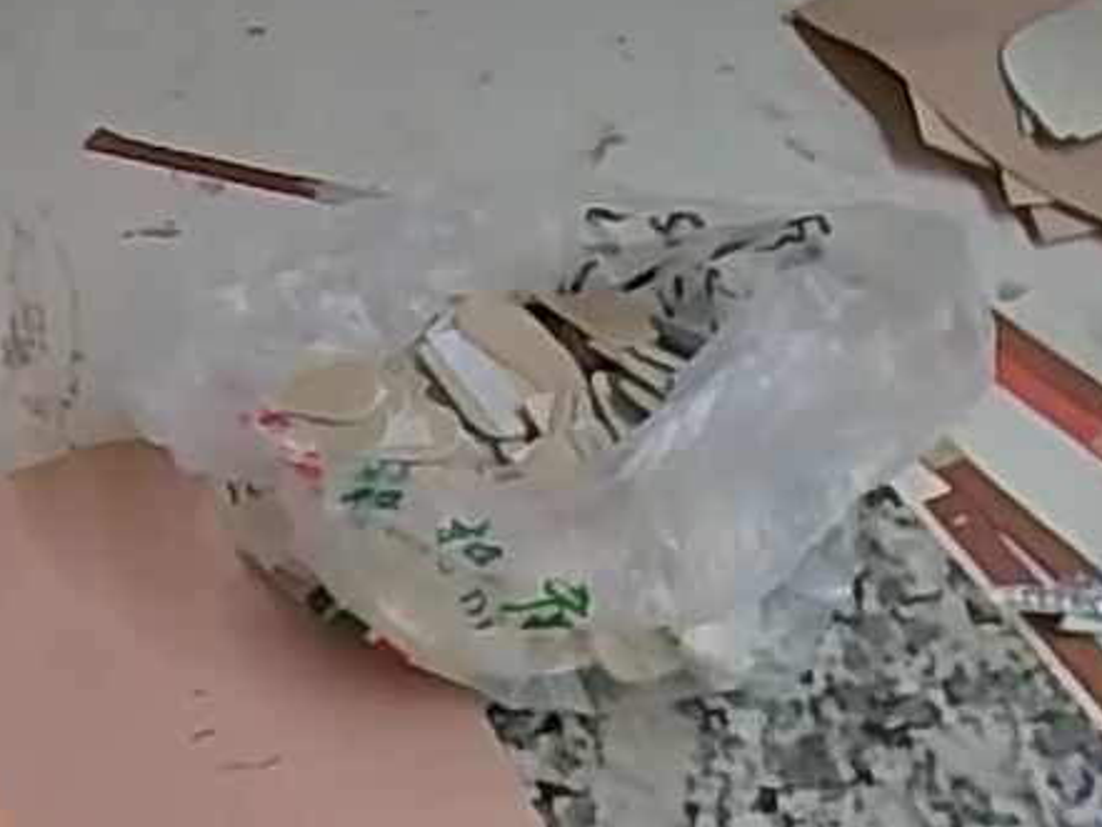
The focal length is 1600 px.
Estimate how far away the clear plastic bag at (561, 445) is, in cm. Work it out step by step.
Edge pixels: (137, 356), (974, 409)
Physical size ≈ 20.5 cm
Size in the image = √((974 − 137)² + (409 − 356)²) = 839 px
Distance = focal length × physical size / size in the image = 1600 × 20.5 / 839 = 39.1 cm
